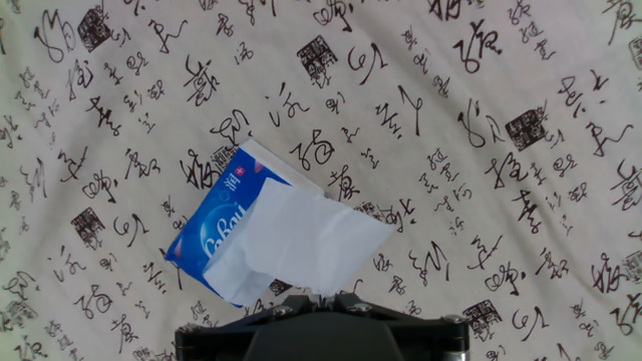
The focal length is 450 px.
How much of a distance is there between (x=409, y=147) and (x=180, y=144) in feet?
0.753

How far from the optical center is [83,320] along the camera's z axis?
51.4 cm

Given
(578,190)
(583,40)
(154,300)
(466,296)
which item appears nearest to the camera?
(583,40)

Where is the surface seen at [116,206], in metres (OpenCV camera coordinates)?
(-0.220, 0.020, 0.482)

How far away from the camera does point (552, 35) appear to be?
1.320ft

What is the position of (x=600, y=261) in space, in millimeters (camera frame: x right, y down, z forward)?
(265, 72, 438)

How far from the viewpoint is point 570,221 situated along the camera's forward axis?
1.423 feet

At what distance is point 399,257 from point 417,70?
0.184 m

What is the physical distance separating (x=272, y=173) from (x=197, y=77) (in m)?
0.127

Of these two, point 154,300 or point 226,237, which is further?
point 154,300

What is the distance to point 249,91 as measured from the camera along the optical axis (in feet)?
1.447

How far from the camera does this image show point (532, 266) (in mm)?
446

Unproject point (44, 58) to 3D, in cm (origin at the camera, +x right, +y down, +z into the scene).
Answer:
(-28.1, -12.8, 45.4)

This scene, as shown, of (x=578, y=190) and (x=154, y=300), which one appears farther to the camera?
(x=154, y=300)

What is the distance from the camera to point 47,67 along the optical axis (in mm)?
456

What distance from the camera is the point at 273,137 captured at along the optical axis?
1.469 feet

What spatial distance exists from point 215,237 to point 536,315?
32.7cm

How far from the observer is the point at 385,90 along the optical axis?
42.8 centimetres

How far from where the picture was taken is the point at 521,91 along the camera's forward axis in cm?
41.5

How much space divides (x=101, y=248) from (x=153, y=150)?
0.416ft

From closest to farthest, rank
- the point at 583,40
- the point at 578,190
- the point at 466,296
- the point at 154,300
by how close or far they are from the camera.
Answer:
1. the point at 583,40
2. the point at 578,190
3. the point at 466,296
4. the point at 154,300

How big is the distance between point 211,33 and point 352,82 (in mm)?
142

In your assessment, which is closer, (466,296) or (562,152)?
(562,152)
